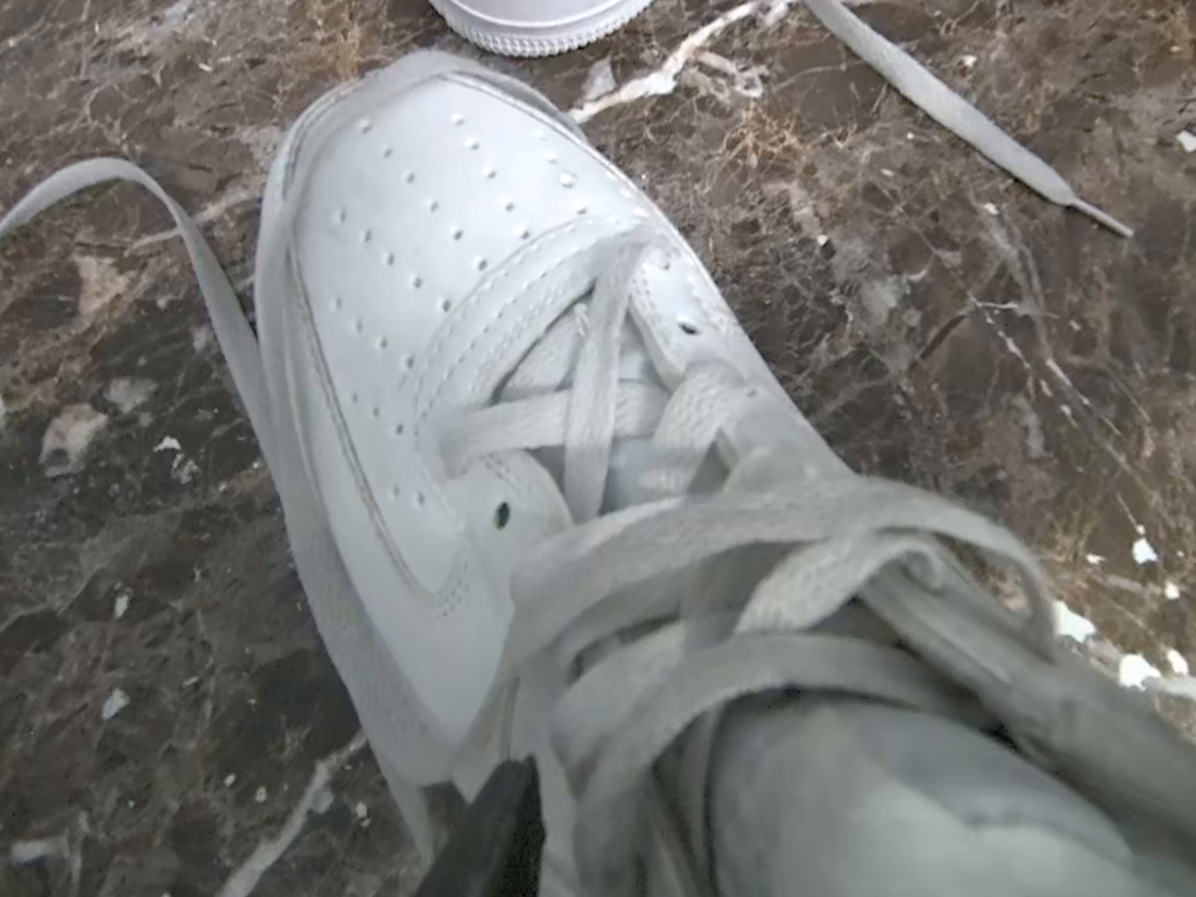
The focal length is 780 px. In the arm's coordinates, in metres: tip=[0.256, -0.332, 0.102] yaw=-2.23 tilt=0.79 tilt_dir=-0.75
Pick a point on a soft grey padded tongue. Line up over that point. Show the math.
Soft grey padded tongue: pixel (878, 830)
Where the gripper would land: (638, 714)
Gap right in the picture ≈ 0.014 m
Gap up in the picture ≈ 0.003 m
Picture right, in the arm's axes = (cos(yaw), sin(yaw)) = (cos(-2.23), sin(-2.23)) = (-0.612, -0.790)
Picture up, in the arm's axes = (-sin(yaw), cos(yaw)) = (0.790, -0.612)
Move = gap right × picture right + gap up × picture up = 0.014 × (-0.612, -0.790) + 0.003 × (0.790, -0.612) = (-0.006, -0.013) m
New position = tip + move = (0.256, -0.332) + (-0.006, -0.013) = (0.250, -0.345) m
Length of the move = √((-0.006)² + (-0.013)²) = 0.014 m
Lined up to begin with (within 0.02 m)? 0.014 < 0.02, so yes
